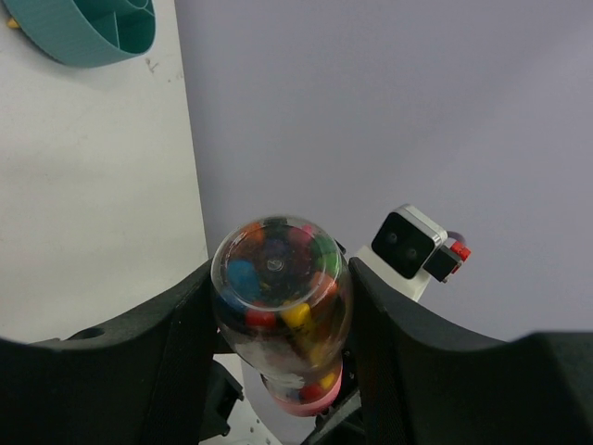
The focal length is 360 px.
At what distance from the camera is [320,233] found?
4.91 inches

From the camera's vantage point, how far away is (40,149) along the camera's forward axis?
39.7 cm

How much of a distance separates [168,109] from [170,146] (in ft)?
0.220

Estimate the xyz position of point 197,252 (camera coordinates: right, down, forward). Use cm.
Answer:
(-19.3, 5.1, 66.9)

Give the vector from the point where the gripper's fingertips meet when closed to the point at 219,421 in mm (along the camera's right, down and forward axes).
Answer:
(-85, 195, 252)

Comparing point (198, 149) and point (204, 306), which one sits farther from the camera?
point (198, 149)

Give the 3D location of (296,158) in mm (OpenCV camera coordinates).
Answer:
(-10, -127, 682)

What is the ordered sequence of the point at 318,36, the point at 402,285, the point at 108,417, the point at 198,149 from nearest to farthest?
the point at 108,417 → the point at 402,285 → the point at 318,36 → the point at 198,149

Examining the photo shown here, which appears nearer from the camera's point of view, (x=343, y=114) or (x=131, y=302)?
(x=131, y=302)

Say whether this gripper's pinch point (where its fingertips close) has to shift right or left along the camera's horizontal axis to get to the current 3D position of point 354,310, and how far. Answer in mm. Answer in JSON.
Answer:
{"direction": "right", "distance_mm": 27}

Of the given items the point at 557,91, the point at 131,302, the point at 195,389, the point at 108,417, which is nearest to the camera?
the point at 108,417

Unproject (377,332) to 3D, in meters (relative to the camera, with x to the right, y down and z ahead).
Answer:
(0.020, 0.028, 0.094)

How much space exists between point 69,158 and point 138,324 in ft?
1.431

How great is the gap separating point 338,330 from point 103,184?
0.455 metres

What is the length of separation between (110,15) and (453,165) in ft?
1.735

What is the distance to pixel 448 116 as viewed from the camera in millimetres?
603

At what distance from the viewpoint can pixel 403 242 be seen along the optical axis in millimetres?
264

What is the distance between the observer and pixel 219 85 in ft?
2.350

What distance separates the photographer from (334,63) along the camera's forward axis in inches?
25.69

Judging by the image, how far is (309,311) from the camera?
4.37 inches

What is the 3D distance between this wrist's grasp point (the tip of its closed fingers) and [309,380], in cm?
4.3

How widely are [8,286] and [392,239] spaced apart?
368 millimetres

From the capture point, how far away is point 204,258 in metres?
0.688

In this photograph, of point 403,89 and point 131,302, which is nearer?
point 131,302

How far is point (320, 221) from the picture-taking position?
2.222 feet

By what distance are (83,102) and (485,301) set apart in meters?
0.669

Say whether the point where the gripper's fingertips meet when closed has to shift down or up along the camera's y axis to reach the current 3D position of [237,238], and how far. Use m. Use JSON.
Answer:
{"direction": "up", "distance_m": 0.020}
